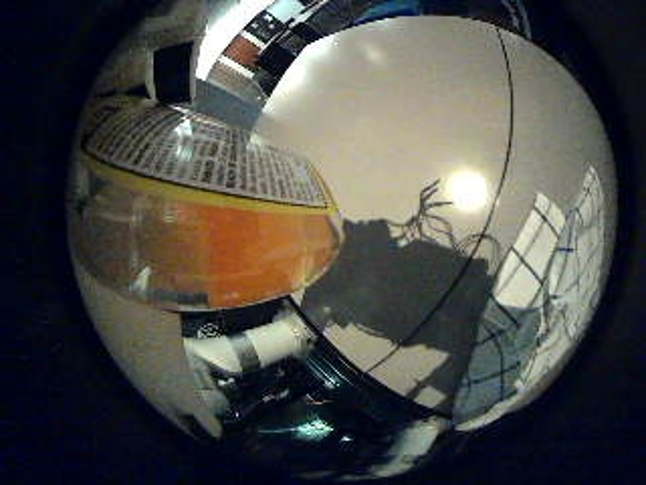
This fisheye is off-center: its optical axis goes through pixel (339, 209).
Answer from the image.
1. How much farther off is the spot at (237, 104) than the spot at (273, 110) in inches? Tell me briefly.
I'd say 24.6 inches.
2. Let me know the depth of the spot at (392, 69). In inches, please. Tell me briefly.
Its depth is about 9.9 inches.
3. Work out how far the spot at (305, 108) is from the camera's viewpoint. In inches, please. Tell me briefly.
Roughly 15.1 inches from the viewpoint.
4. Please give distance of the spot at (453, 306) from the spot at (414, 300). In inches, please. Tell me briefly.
I get 1.9 inches.
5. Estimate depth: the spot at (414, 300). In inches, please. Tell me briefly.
About 6.1 inches from the camera.
